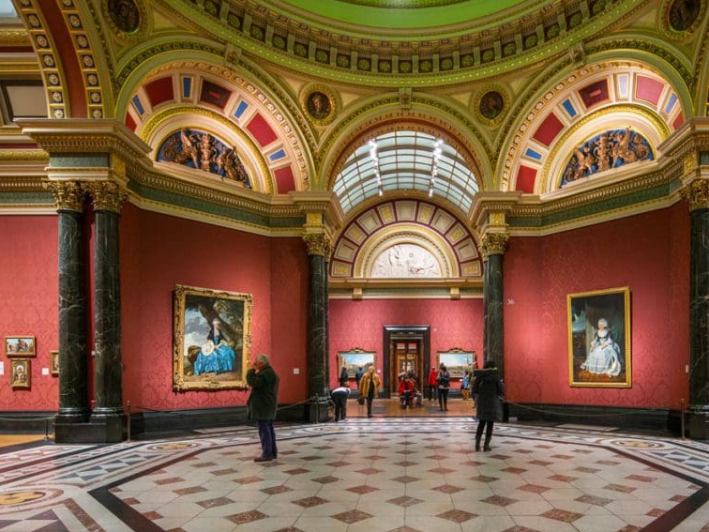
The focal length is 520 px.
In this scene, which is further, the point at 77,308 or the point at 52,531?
the point at 77,308

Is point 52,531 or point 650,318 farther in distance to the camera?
point 650,318

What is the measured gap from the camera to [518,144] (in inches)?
620

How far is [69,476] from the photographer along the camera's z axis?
834 cm

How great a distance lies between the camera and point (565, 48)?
561 inches

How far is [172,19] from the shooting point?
44.4ft

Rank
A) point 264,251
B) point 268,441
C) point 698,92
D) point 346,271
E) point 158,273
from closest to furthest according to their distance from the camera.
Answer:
point 268,441, point 698,92, point 158,273, point 264,251, point 346,271

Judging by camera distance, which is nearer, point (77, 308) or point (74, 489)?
point (74, 489)

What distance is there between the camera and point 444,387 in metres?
19.1

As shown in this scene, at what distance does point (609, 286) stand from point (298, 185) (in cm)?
977

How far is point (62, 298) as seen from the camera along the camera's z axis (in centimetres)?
1184

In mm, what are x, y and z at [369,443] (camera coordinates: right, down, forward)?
(365, 3867, 11173)

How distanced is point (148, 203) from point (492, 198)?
383 inches

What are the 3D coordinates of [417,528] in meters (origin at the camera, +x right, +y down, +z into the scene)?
(0.68, 2.79, 5.38)

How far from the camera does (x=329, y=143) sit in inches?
653

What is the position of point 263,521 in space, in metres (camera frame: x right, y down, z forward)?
(-0.99, 2.84, 5.80)

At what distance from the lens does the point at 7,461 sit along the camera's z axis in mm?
9651

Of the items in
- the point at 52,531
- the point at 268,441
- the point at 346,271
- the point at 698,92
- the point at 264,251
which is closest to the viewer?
the point at 52,531

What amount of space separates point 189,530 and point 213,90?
41.3 feet

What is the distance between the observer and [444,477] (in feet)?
25.1

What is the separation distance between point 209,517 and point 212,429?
8275mm

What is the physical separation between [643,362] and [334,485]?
31.8 ft

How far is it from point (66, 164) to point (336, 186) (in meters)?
15.6
